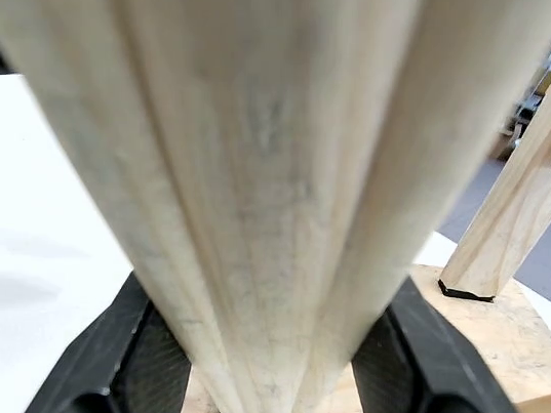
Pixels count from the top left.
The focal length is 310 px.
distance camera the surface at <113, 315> 6.0 centimeters
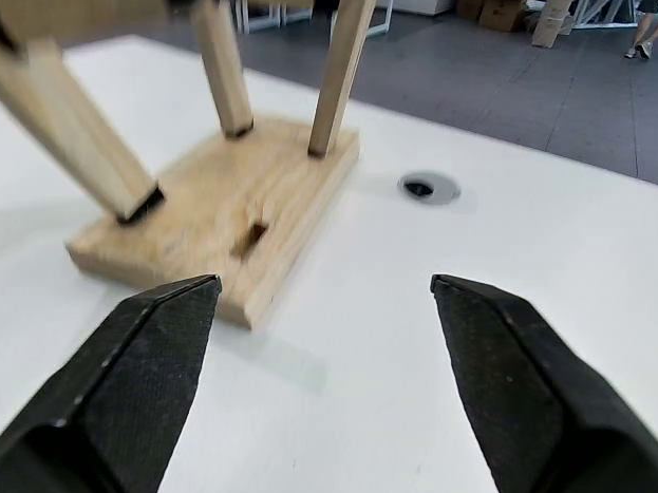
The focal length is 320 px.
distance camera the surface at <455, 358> 8.5 centimeters
